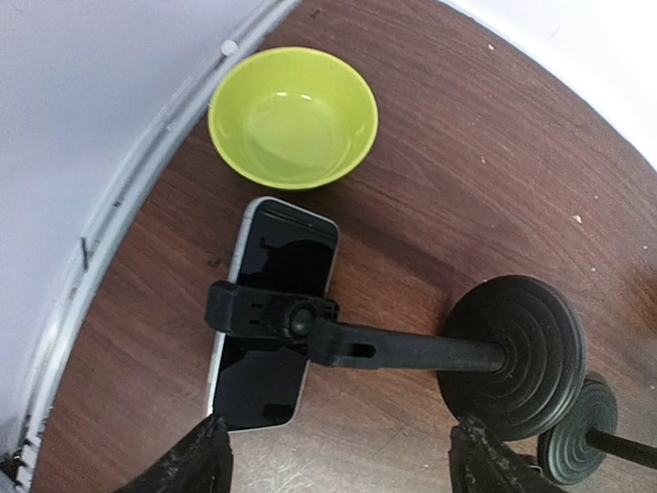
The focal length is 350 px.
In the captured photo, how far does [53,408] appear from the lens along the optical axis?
0.663 ft

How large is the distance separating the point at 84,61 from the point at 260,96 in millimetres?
136

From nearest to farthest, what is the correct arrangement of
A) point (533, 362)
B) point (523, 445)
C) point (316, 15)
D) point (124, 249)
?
point (533, 362), point (124, 249), point (523, 445), point (316, 15)

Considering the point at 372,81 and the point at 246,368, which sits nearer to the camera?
the point at 246,368

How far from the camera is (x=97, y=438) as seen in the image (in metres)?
0.205

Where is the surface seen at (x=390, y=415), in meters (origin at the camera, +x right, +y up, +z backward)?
(0.040, -0.121, -0.243)

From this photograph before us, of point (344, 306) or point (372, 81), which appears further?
point (372, 81)

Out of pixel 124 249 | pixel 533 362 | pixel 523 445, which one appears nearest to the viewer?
pixel 533 362

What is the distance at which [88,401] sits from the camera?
20.9cm

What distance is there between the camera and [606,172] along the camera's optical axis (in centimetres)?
31.9

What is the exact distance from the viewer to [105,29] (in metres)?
0.166

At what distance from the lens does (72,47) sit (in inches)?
5.90

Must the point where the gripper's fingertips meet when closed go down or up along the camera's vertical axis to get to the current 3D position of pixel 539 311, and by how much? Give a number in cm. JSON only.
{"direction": "up", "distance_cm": 2.0}

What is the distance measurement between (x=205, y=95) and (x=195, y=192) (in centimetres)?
10.1

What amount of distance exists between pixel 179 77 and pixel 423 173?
25.0 centimetres

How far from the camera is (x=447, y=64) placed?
0.303 metres

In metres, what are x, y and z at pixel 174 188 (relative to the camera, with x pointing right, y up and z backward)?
(-0.128, 0.054, -0.246)

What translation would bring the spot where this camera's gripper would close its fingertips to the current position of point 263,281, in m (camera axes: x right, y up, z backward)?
(-0.044, 0.039, -0.101)

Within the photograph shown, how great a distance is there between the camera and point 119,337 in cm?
22.2

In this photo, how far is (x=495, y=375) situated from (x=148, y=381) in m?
0.243

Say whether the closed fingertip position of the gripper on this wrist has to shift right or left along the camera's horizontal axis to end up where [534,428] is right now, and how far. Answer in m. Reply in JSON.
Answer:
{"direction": "right", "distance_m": 0.117}

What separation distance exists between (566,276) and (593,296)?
48mm

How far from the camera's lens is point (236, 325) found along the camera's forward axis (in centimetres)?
17.3

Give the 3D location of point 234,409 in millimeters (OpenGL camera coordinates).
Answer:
(-63, -93, -191)

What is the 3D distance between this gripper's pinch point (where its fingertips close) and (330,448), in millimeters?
167

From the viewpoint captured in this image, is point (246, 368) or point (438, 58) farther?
point (438, 58)

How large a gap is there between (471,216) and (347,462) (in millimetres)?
224
